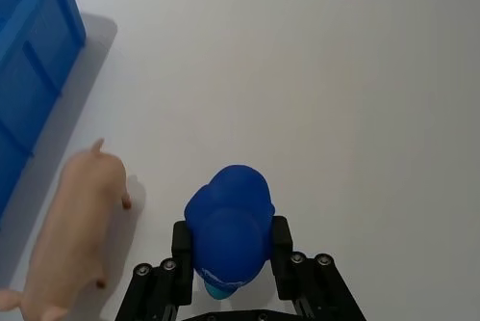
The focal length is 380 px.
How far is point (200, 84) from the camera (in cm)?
27.0
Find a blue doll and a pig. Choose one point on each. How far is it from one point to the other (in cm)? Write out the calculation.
Blue doll: pixel (230, 225), depth ≈ 15.4 cm
Pig: pixel (72, 234), depth ≈ 16.7 cm
Gap in the image plane ≈ 7.0 cm
Depth gap = 16.7 - 15.4 = 1.3 cm
Total distance = √(gap in the image plane² + depth gap²) = √(7.0² + 1.3²) = 7.1 cm
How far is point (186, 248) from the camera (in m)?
0.15
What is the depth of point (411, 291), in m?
0.20
